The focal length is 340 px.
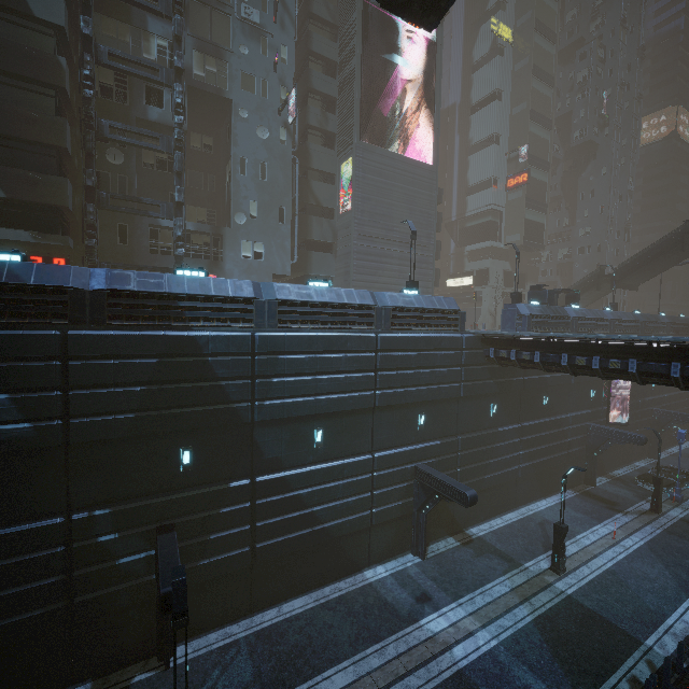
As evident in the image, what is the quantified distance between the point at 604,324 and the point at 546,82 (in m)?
41.5

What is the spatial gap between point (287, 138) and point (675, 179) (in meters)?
84.2

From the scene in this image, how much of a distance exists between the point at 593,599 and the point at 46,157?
3438cm

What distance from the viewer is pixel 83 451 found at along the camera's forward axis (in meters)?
11.4

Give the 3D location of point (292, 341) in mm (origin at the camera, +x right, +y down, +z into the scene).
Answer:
(-2205, -114, 14547)

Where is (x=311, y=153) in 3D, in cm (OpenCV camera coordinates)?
(-280, -1630, 2939)

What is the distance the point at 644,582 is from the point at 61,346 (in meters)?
27.1

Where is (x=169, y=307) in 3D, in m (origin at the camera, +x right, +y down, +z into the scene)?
(-6.49, -1.38, 12.78)

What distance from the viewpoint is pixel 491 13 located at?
162ft

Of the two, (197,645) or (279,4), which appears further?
(279,4)

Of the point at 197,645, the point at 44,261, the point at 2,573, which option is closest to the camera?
the point at 2,573

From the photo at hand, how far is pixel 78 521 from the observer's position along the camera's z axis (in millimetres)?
11227

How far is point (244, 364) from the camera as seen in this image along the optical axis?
44.7ft

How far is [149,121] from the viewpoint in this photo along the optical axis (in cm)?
2227

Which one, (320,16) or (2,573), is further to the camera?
(320,16)

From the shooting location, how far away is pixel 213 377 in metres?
13.1

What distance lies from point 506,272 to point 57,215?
5214cm

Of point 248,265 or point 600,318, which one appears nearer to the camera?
point 248,265

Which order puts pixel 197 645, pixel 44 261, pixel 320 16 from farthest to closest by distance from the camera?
pixel 320 16 > pixel 44 261 > pixel 197 645

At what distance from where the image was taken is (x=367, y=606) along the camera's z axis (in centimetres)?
1513

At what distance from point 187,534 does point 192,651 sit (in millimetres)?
4362

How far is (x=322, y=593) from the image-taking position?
15805 mm

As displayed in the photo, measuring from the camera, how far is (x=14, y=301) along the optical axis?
10.6m
